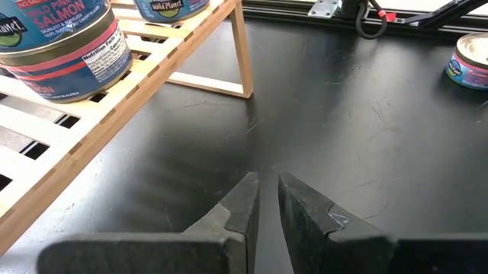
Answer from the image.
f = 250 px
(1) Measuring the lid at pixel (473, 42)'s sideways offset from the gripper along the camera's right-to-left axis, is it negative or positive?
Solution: Negative.
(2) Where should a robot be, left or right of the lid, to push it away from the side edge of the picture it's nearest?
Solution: Right.
